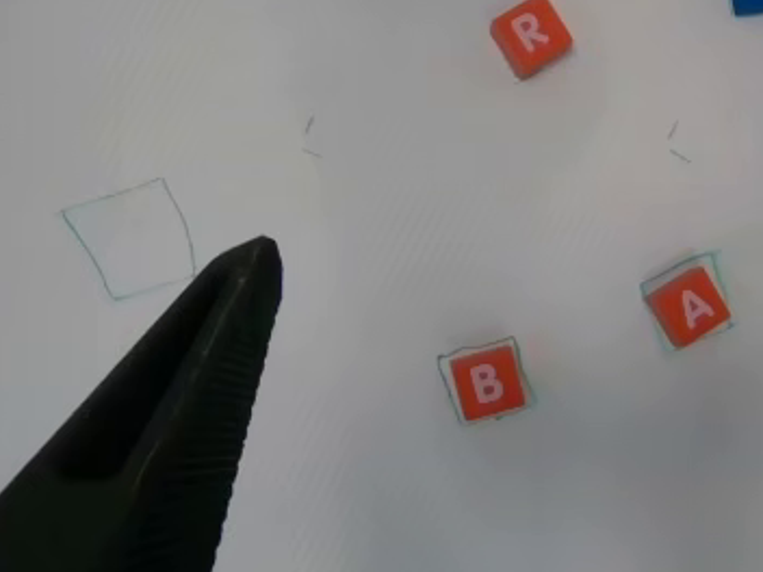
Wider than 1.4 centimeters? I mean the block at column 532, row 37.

yes

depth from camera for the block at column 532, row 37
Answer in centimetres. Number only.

33.6

